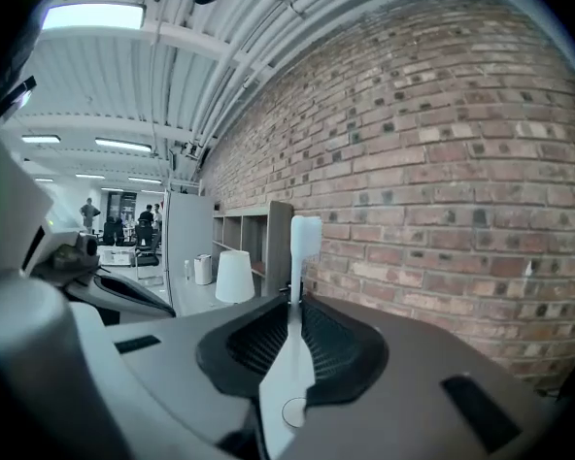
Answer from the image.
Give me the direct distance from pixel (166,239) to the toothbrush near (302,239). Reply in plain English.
As the crow flies, pixel (166,239) to the toothbrush near (302,239) is 165.9cm.
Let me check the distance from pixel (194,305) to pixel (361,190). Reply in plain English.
A straight line from pixel (194,305) to pixel (361,190) would be 101.5cm long.
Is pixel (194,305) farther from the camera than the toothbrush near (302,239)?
Yes
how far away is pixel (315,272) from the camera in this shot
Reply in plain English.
The range from the camera to pixel (315,272) is 58.4cm.
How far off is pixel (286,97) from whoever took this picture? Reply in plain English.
The estimated depth of pixel (286,97) from the camera is 75.8cm.
